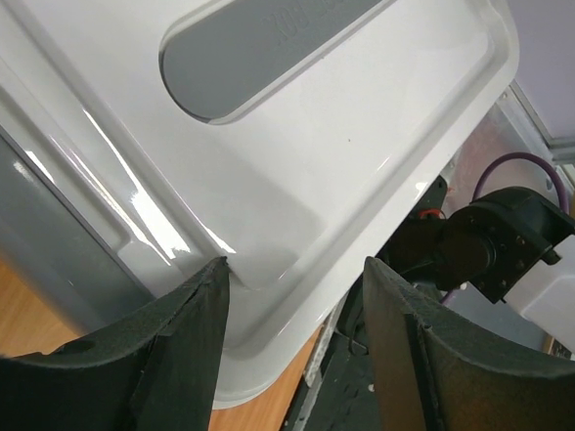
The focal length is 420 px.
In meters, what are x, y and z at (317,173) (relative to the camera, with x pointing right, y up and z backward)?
(0.013, 0.018, -0.181)

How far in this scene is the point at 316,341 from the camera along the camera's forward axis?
36.9 centimetres

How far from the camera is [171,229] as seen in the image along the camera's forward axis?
141 millimetres

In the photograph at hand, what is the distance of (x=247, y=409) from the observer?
1.078 feet

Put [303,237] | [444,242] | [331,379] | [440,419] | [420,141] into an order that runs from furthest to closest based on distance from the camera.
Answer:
[331,379] → [444,242] → [420,141] → [303,237] → [440,419]

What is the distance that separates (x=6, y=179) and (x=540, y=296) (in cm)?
31.3

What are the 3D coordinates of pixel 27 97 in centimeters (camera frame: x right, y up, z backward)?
(-7.0, 3.2, -11.5)

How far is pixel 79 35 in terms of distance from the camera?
13.0 centimetres

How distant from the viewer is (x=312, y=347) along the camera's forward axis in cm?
36.5

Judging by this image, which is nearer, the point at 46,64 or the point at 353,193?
the point at 46,64

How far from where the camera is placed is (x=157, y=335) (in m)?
0.080

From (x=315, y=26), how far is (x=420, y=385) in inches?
5.99

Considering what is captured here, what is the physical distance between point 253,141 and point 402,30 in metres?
0.104

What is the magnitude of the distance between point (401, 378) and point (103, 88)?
120mm

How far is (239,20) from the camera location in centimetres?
16.2

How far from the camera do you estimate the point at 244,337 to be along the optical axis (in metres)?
0.159

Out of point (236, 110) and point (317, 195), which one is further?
point (317, 195)

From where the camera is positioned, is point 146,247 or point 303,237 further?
point 303,237

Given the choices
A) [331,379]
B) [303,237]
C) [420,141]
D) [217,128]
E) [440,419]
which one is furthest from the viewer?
[331,379]

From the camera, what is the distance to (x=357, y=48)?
0.632ft

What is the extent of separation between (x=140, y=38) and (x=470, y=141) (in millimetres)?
457

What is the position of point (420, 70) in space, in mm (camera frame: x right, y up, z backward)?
(68, 74, -215)

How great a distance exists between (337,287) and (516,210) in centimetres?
20.4
